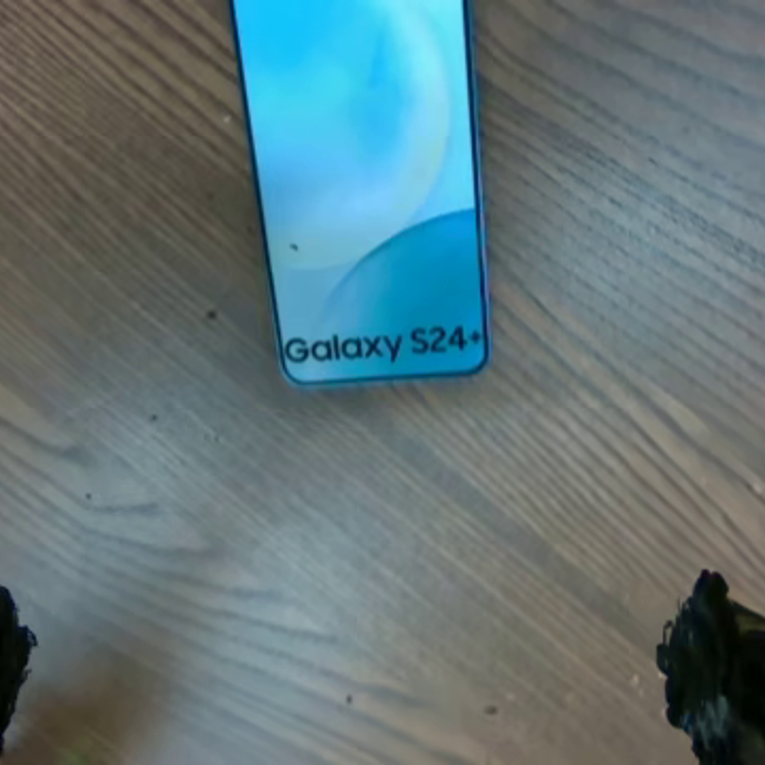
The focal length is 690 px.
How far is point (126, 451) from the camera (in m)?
0.28
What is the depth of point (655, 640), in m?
0.28
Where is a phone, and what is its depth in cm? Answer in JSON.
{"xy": [353, 64], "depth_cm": 21.7}
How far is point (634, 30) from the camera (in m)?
0.21
